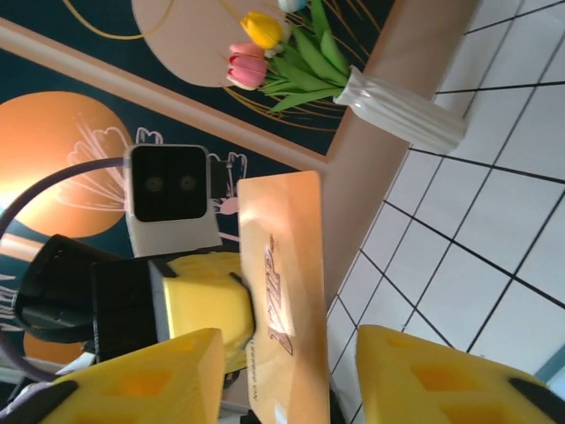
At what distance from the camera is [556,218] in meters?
0.318

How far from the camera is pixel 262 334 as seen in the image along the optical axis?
113 mm

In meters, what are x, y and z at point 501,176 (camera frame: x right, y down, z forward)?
(0.251, -0.045, 0.394)

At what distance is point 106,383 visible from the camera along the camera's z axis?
6.4 cm

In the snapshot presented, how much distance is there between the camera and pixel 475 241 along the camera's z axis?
0.399m

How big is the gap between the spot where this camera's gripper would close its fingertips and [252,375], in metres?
0.039

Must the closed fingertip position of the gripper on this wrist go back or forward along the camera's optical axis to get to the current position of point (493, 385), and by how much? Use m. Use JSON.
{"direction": "back", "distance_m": 0.033}

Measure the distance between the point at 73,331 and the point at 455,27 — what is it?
2.272 ft

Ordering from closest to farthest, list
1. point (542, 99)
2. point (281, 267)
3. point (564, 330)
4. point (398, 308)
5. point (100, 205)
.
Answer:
point (281, 267) < point (564, 330) < point (542, 99) < point (398, 308) < point (100, 205)

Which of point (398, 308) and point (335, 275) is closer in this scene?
point (398, 308)

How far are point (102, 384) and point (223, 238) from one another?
619mm

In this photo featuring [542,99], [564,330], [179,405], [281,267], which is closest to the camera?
[179,405]

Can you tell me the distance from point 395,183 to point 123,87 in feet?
1.614

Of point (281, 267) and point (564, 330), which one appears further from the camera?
point (564, 330)

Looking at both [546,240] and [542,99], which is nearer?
[546,240]

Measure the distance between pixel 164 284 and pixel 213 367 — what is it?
0.196 feet

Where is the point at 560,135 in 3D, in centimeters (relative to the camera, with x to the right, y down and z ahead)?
(27.7, -8.0, 34.3)

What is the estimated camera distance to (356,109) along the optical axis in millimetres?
466

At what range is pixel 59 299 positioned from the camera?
8.80 inches

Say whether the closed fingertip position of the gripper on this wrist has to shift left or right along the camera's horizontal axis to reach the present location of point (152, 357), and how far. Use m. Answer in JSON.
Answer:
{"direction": "left", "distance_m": 0.029}

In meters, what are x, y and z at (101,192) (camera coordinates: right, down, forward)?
(-0.328, -0.043, 0.627)

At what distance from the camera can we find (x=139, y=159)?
185 millimetres

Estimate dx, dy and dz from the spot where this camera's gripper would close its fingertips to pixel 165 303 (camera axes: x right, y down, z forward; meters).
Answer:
(-0.046, -0.001, 0.038)

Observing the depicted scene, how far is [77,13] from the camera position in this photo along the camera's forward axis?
54.0 cm

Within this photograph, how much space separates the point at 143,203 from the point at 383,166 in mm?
538

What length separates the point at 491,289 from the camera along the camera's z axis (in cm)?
35.8

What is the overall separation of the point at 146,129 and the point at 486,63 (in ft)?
1.780
